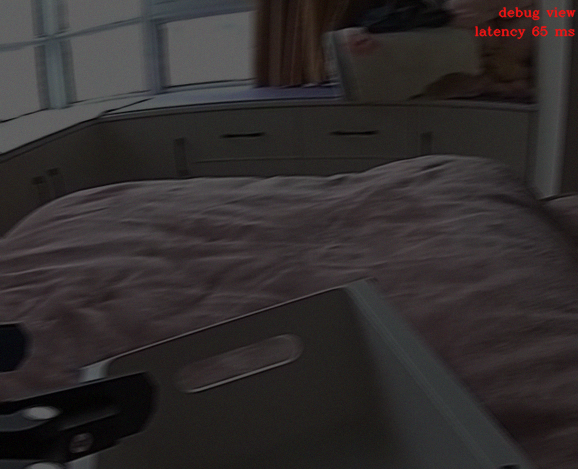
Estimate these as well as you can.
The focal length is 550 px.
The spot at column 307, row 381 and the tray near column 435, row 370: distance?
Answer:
12.8 centimeters
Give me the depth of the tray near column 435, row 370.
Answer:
23.9 centimeters
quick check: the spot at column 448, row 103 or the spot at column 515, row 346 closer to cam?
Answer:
The spot at column 515, row 346
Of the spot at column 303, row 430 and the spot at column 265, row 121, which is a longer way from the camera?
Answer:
The spot at column 265, row 121
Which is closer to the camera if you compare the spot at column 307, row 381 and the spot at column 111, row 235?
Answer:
The spot at column 307, row 381
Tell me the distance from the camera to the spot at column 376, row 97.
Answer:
164.0 centimeters
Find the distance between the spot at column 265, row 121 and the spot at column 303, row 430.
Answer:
149.1 centimeters
